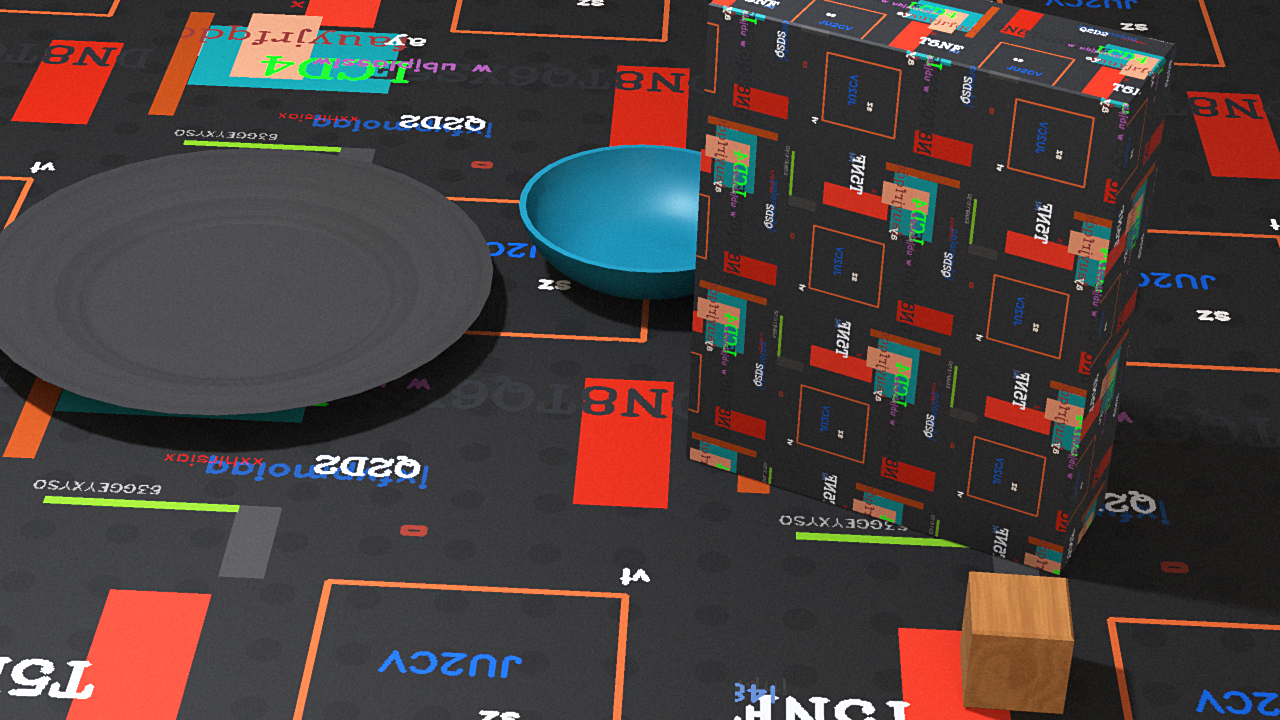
Give the depth of the box @ 923,259 relative to the camera. In centimetres, please. A rough figure will do. Don't use digits.
Ninety-seven centimetres.
What distance is the spot at 659,245 from the camera at, in centimetres? A rough figure will do. Don't use digits.
One hundred twenty centimetres.
how far is the box @ 923,259 from the cube @ 1016,642 in real life
In centimetres, please. A rough figure will do. Don't use digits.
Fifteen centimetres.
Tell me if the cube @ 1016,642 is nearer to the camera than 40 centimetres. Yes or no?
No.
depth from camera for the bowl @ 619,219
In centimetres, please. A rough figure will do. Don't use digits.
One hundred twenty-two centimetres.
